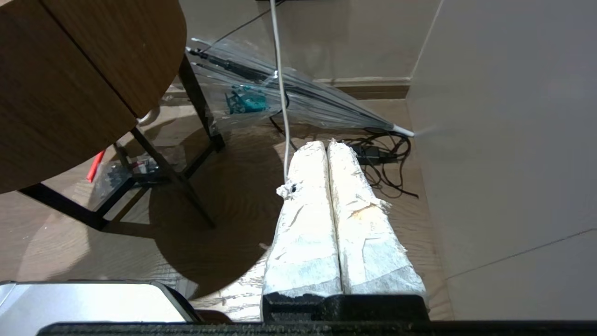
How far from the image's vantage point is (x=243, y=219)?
74.5cm

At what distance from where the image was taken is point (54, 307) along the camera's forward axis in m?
0.42

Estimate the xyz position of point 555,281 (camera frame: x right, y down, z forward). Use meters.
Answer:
(0.314, 0.134, 0.359)

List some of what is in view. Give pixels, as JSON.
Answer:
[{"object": "folded clear umbrella", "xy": [299, 98]}]

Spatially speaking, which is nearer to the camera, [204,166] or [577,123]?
[577,123]

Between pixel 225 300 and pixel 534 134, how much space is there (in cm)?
64.1

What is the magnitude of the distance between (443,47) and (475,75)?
150mm

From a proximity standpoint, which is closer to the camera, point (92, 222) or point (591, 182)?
point (591, 182)

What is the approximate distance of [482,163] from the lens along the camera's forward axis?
0.50 meters

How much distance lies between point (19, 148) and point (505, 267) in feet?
2.03

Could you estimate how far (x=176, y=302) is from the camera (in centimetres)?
42.5

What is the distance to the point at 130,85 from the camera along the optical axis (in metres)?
0.31

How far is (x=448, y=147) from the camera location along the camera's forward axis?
2.043 ft

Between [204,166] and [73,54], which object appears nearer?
[73,54]

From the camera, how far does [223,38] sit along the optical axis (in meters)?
0.72

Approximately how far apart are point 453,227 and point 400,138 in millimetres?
297

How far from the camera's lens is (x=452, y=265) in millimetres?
620

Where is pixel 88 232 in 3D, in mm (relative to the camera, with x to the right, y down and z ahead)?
(-524, 153, 743)
